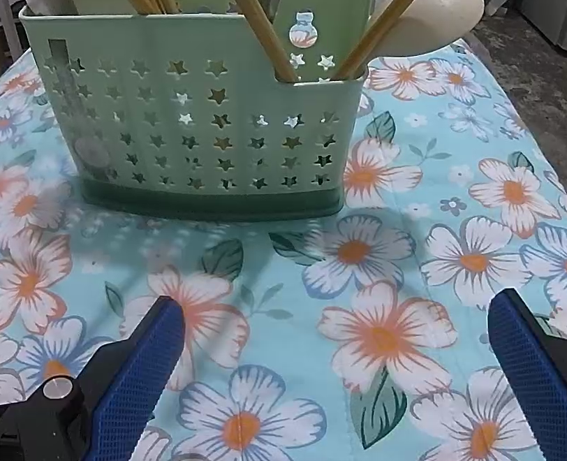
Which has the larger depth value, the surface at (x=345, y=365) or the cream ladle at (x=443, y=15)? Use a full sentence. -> Of the surface at (x=345, y=365) and the cream ladle at (x=443, y=15), the one farther from the camera is the surface at (x=345, y=365).
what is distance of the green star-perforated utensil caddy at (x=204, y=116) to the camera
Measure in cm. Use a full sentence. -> The green star-perforated utensil caddy at (x=204, y=116) lies at roughly 21.0 cm from the camera.
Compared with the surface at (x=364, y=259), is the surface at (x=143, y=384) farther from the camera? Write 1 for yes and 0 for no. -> 0
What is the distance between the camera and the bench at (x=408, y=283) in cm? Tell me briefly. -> The bench at (x=408, y=283) is at a depth of 23.2 cm.
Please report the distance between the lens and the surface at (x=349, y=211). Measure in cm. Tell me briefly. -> The surface at (x=349, y=211) sits 27.4 cm from the camera.
